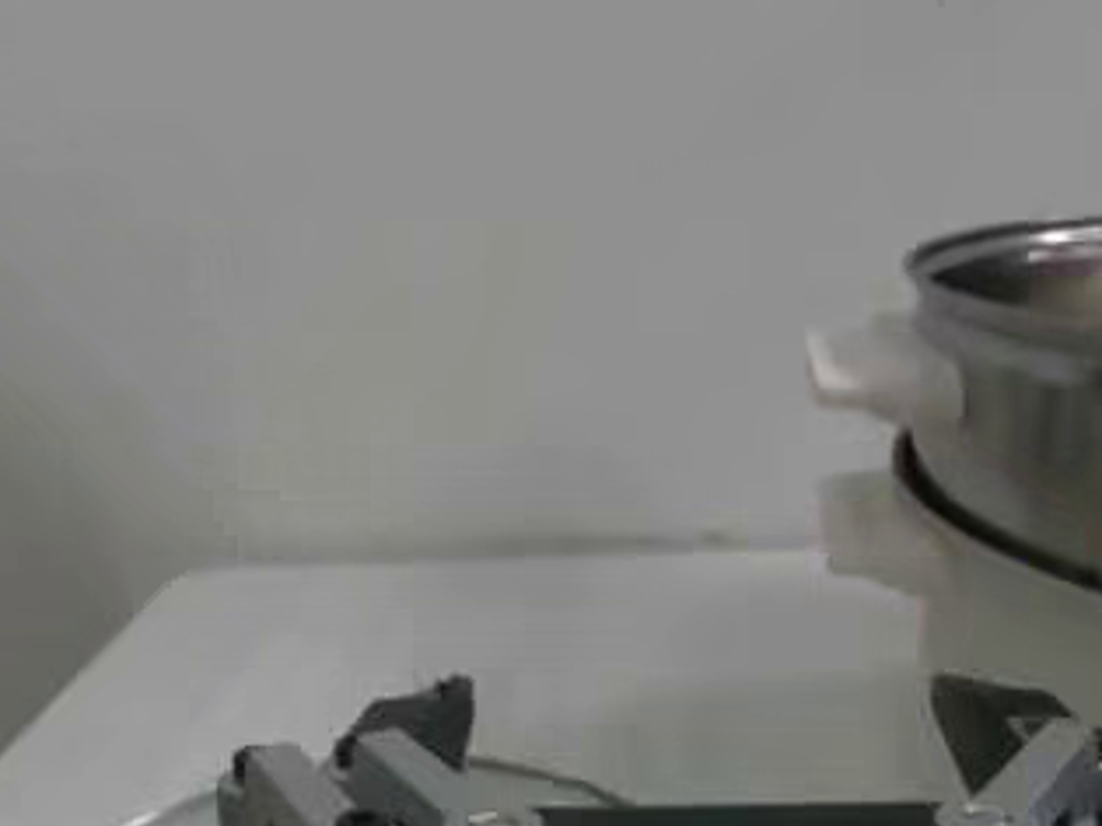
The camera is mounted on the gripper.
The true width of the handle seen at (883, 372) is 47 millimeters.
Seen from the camera, the handle seen at (883, 372) lies at a depth of 371 millimeters.
